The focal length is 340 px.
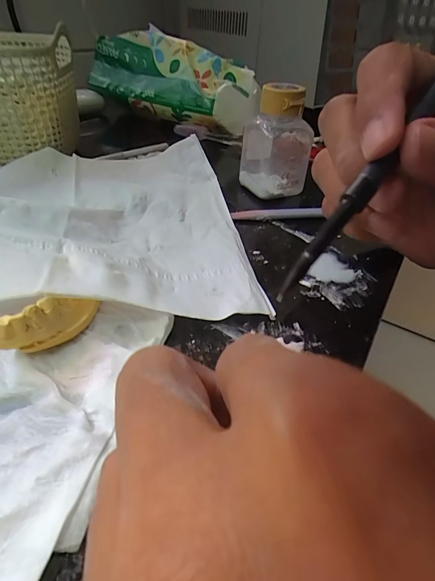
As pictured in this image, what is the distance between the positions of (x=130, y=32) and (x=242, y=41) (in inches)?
8.94

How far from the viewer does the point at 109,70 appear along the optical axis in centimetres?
40.8

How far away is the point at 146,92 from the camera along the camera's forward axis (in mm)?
377

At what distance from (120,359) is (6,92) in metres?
0.210

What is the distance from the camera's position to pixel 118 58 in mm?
405

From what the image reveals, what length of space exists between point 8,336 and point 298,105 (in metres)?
0.214

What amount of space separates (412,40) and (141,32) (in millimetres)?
445

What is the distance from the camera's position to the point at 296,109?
0.747 feet

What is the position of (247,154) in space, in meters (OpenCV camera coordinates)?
(0.024, -0.106, 0.270)

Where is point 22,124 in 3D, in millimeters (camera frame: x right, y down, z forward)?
(-137, -116, 242)

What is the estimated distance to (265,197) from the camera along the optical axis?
25.6cm

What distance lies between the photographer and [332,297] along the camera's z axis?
175mm

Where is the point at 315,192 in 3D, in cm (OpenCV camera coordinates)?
(7.6, -7.6, 26.8)

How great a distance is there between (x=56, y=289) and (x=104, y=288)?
0.018 meters

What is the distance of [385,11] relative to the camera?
19.61 inches

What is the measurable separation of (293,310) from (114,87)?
0.376 m

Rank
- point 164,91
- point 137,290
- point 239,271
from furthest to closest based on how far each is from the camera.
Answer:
point 164,91 → point 239,271 → point 137,290

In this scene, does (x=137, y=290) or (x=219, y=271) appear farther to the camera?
(x=219, y=271)

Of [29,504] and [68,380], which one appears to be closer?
[29,504]

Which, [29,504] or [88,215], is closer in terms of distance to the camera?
[29,504]

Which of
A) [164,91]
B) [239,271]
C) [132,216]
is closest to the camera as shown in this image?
[239,271]

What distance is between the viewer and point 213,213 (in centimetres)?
22.9

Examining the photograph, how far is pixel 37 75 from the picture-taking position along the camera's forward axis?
233 millimetres
